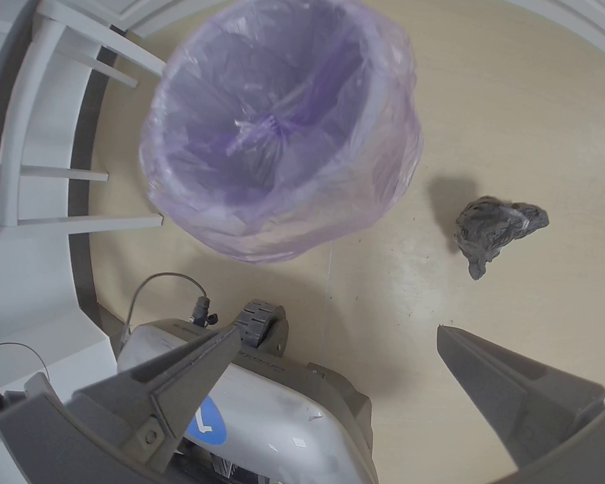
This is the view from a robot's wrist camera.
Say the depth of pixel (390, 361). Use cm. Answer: 39.5 centimeters
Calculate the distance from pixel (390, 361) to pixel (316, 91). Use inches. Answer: 19.2 inches
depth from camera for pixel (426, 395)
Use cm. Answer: 38.2 centimeters
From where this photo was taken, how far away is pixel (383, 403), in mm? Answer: 417 millimeters
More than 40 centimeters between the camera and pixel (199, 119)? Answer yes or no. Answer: no
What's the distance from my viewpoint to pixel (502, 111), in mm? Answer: 250 millimeters
